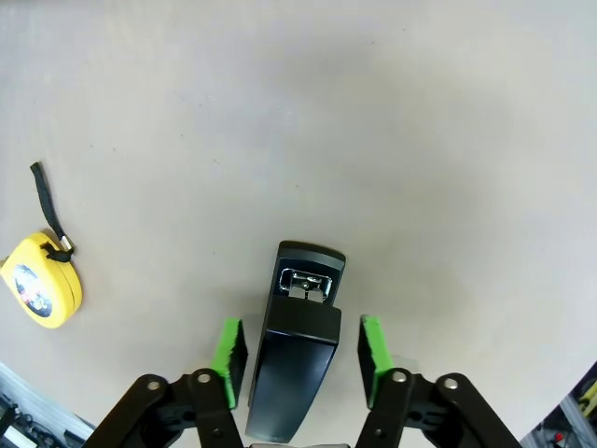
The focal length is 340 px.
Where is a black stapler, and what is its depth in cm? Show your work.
Position in the image: (297, 370)
Edge pixels: (261, 337), (335, 351)
Size in pixels = √((335 - 261)² + (351 - 337)²) = 75 px
True size ≈ 2.8 cm
Distance from the camera = focal length × true size / size in pixels = 340 × 2.8 / 75 = 12.7 cm
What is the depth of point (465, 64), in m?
0.125
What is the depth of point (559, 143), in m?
0.132
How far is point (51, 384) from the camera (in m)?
0.237
